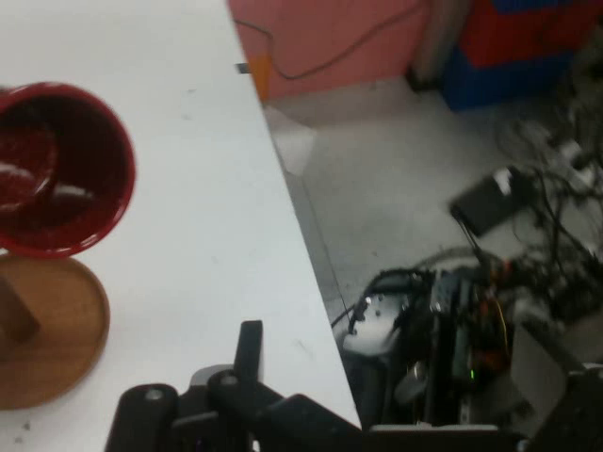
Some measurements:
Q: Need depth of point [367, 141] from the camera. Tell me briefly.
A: Measured from the camera, point [367, 141] is 141.0 centimetres away.
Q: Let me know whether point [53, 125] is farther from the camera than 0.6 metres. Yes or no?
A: No.
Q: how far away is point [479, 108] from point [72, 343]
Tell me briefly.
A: Measured point to point, point [72, 343] and point [479, 108] are 127.6 centimetres apart.
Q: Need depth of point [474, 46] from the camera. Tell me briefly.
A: The camera sees point [474, 46] at a depth of 136.1 centimetres.
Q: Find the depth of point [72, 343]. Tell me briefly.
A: Along the camera's viewing axis, point [72, 343] is 50.6 centimetres out.
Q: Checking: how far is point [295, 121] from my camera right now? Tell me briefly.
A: From the viewpoint of this photo, point [295, 121] is 142.0 centimetres away.
